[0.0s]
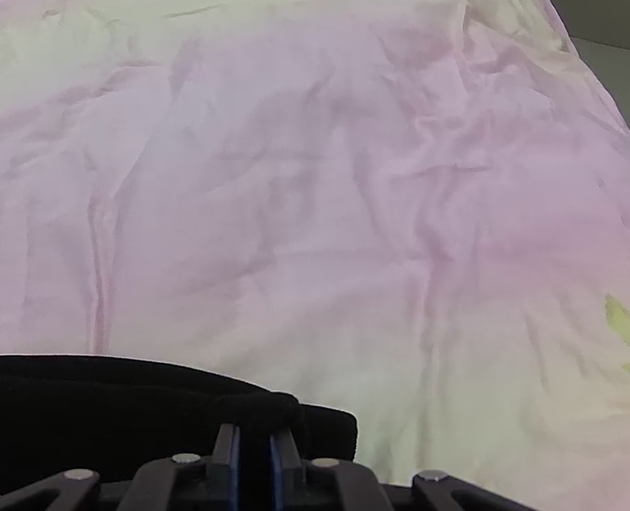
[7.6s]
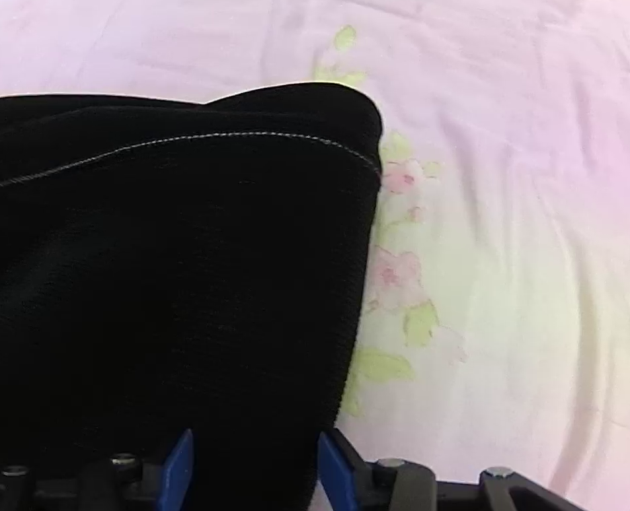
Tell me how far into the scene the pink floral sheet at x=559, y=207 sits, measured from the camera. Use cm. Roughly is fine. 24
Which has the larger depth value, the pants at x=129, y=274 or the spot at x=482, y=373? spot at x=482, y=373
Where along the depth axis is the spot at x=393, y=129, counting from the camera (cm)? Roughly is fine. 26
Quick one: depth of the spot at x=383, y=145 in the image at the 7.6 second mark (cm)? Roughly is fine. 26
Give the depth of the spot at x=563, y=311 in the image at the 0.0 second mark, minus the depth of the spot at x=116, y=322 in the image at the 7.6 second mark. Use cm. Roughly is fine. 7
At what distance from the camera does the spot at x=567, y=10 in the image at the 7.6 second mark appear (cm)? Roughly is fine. 31
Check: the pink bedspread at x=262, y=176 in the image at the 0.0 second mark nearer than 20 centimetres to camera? Nope.
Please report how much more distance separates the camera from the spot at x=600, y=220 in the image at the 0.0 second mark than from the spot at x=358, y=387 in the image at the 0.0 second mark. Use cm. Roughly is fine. 5
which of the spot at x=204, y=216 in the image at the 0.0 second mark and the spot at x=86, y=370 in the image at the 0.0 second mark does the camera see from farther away spot at x=204, y=216 in the image at the 0.0 second mark
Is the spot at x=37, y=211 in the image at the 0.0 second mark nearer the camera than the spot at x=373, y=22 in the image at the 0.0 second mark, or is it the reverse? spot at x=37, y=211 in the image at the 0.0 second mark
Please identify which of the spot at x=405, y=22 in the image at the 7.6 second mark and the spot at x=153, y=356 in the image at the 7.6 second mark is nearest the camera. spot at x=153, y=356 in the image at the 7.6 second mark
